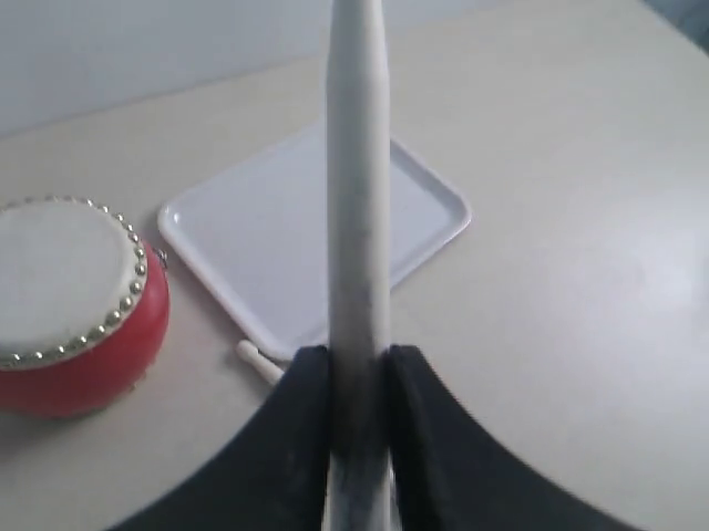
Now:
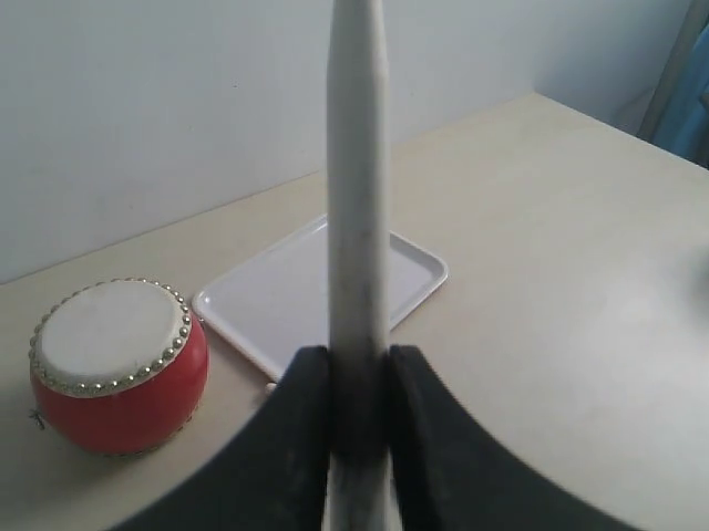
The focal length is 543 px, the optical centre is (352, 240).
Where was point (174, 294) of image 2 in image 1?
[127, 228]
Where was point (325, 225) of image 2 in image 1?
[328, 132]
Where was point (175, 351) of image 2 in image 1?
[122, 315]
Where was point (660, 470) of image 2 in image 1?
[678, 494]
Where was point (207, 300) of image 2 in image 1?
[175, 217]
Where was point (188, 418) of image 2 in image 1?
[142, 376]
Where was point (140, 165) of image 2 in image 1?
[97, 25]
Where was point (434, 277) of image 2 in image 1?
[453, 220]
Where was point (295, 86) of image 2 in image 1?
out of view
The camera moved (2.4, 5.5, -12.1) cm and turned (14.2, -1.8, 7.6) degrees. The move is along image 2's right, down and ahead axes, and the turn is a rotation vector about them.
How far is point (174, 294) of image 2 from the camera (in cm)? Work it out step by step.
Same point in image 1: (127, 228)
Lens distortion: small
Corrected for the turn = (127, 228) rotated by (-14.2, 1.8, -7.6) degrees = (149, 393)
Parallax in y = 393 - 294 = 99 px
Pixels from centre = 393 - 240 = 153 px
Depth = (focal length · move down - pixels from centre · move ahead) / parallax = (543 · 5.5 - 153 · (-12.1)) / 99 = (2986.5 - (-1851.3)) / 99 = 4837.8 / 99 = 48.9 cm
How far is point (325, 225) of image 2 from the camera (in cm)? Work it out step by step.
Same point in image 1: (328, 132)
Lens distortion: small
Corrected for the turn = (328, 132) rotated by (-14.2, 1.8, -7.6) degrees = (340, 271)
Parallax in y = 271 - 225 = 46 px
Pixels from centre = 271 - 240 = 31 px
Depth = (focal length · move down - pixels from centre · move ahead) / parallax = (543 · 5.5 - 31 · (-12.1)) / 46 = (2986.5 - (-375.1)) / 46 = 3361.6 / 46 = 73.1 cm
